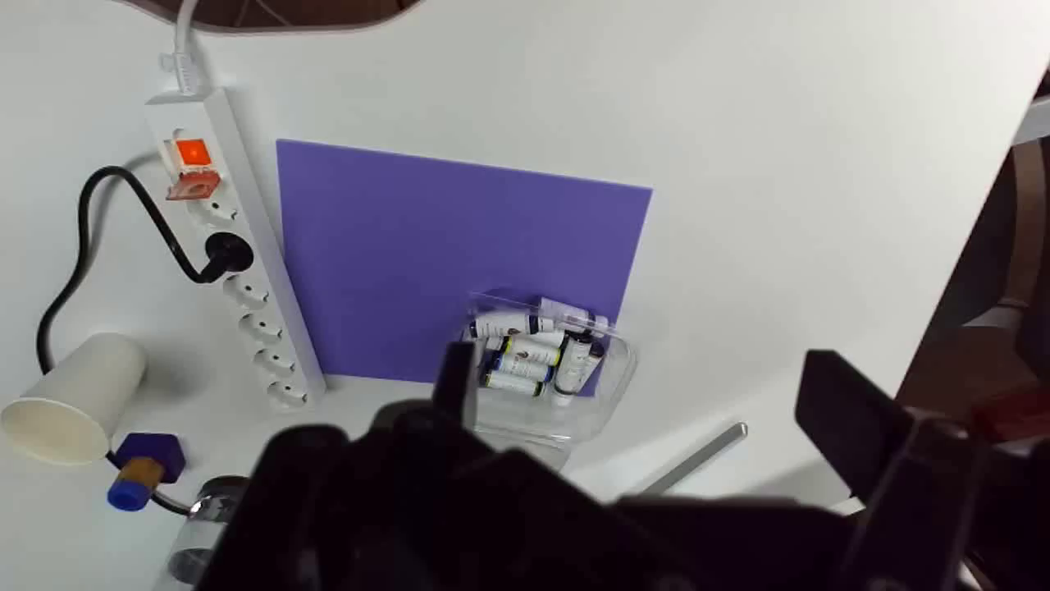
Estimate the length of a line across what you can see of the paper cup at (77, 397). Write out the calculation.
Real size ≈ 8.5 cm
Opposite edges: (54, 368), (111, 438)
Size in pixels = √((111 - 54)² + (438 - 368)²) = 90 px
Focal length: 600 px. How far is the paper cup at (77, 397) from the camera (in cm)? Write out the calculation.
Distance from the camera = focal length × real size / size in pixels = 600 × 8.5 / 90 = 56.7 cm
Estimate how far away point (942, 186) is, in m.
0.565
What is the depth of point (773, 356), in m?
0.679
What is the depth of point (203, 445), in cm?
71.8
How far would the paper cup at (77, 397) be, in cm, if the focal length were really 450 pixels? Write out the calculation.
Distance from the camera = focal length × real size / size in pixels = 450 × 8.5 / 90 = 42.5 cm
